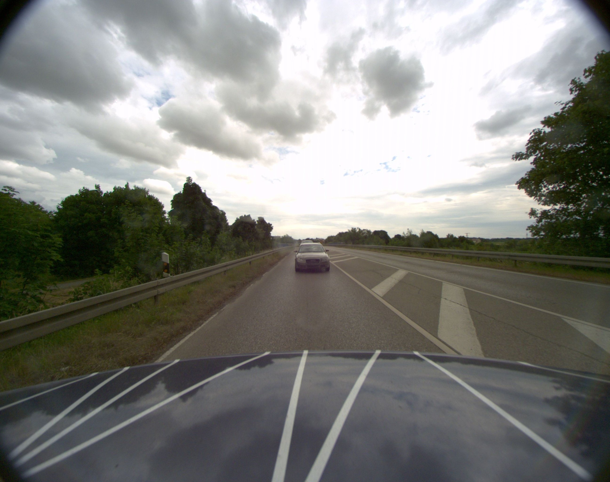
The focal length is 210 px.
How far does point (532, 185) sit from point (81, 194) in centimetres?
3344

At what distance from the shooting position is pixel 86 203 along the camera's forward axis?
66.5 feet

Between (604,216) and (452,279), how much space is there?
656cm

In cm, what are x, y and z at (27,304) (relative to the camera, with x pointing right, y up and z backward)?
(-487, -107, -375)

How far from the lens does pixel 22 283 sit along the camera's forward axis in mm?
4020

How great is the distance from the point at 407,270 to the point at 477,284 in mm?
3423

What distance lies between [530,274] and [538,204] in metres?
6.05

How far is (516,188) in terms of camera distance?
11.5 m

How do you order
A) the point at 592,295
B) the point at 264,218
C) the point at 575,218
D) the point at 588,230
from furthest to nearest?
the point at 264,218, the point at 575,218, the point at 588,230, the point at 592,295

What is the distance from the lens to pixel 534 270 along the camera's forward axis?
8.91m

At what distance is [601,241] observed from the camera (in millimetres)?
8200

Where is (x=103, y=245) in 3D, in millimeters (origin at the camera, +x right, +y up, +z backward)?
(-19448, -182, -20601)

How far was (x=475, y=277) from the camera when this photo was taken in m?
8.54

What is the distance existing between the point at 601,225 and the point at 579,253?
4.03ft

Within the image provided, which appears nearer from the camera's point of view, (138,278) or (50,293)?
(50,293)

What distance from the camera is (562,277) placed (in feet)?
24.5

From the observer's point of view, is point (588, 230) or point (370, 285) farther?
point (588, 230)

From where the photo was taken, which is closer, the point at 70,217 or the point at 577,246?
the point at 577,246

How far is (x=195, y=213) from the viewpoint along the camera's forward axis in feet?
59.3

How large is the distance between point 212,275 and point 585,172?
1404cm

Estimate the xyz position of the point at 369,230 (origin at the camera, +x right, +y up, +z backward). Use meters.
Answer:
(16.29, 3.41, -54.81)

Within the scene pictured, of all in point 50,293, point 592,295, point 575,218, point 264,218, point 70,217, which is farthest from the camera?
point 264,218

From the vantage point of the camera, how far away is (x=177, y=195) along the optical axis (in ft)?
61.5
